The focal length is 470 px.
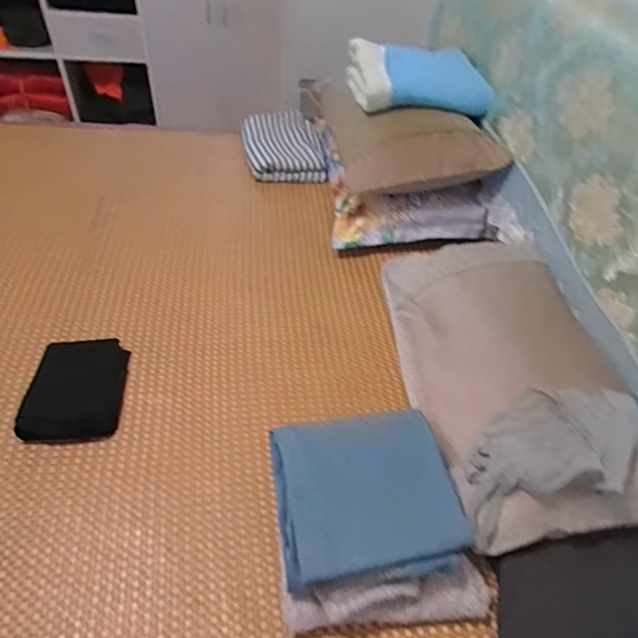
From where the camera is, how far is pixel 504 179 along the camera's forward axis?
1275 millimetres

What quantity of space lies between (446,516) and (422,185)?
34.52 inches

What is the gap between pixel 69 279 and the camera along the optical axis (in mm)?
1244

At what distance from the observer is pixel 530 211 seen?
1194 mm

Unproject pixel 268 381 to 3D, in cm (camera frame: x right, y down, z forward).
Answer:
(-10.8, 13.5, 102.1)

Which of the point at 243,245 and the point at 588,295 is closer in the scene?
the point at 588,295

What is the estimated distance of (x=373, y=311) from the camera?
116.8cm

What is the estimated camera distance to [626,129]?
2.841 feet

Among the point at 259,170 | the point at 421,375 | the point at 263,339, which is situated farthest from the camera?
the point at 259,170

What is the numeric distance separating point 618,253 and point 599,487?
0.450 metres

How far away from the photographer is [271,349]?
42.75 inches

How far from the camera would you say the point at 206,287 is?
4.095ft

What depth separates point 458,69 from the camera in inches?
53.46

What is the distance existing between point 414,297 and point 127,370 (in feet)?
2.177

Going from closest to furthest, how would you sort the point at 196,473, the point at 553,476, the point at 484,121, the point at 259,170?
the point at 553,476
the point at 196,473
the point at 484,121
the point at 259,170

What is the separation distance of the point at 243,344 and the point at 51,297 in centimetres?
48.9

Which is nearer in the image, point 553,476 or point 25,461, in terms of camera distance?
point 553,476

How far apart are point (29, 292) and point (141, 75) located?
184.5cm

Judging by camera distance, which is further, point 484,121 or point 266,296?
point 484,121

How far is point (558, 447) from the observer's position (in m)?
0.731

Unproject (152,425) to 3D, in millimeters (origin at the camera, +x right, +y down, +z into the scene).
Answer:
(-324, 208, 931)

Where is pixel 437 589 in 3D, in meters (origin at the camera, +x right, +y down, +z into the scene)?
(0.172, 0.392, 0.681)

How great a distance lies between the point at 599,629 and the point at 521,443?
286mm
